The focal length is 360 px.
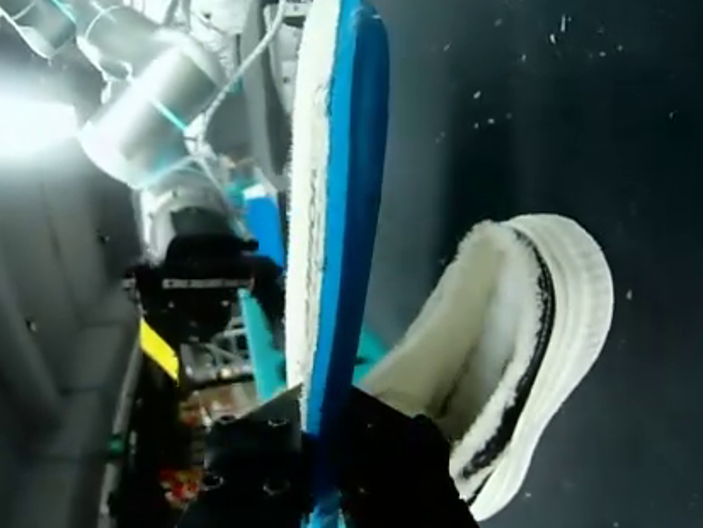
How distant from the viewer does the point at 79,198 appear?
12.111 feet

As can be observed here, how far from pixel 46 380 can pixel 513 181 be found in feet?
13.129

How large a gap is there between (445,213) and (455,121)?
0.222ft

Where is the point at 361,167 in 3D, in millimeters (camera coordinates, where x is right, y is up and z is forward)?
(2, 20, 72)

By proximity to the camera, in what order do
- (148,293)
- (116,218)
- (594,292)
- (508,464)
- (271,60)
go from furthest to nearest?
(116,218) → (271,60) → (148,293) → (508,464) → (594,292)

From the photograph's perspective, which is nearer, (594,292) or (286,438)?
(286,438)

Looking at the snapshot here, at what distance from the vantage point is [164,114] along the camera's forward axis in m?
0.313

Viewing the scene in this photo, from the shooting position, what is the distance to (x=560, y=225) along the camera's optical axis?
0.471 ft

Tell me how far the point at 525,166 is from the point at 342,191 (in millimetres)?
140

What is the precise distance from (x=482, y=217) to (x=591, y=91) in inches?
4.30

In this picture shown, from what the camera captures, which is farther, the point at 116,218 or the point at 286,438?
the point at 116,218

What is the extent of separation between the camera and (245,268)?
284 millimetres

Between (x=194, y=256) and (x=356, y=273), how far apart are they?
231 mm

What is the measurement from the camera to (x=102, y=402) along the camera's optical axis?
9.365 feet

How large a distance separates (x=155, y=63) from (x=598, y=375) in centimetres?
44.8

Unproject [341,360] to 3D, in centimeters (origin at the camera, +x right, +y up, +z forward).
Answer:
(-0.2, -2.3, 8.2)

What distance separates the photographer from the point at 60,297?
305.5 centimetres

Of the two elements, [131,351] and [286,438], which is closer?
[286,438]

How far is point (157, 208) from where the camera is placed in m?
0.321

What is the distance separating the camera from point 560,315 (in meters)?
0.125

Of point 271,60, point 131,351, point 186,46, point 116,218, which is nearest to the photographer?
point 186,46

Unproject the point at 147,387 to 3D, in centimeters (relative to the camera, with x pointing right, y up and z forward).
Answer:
(-245.7, -152.6, 369.0)

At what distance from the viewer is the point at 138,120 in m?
0.303
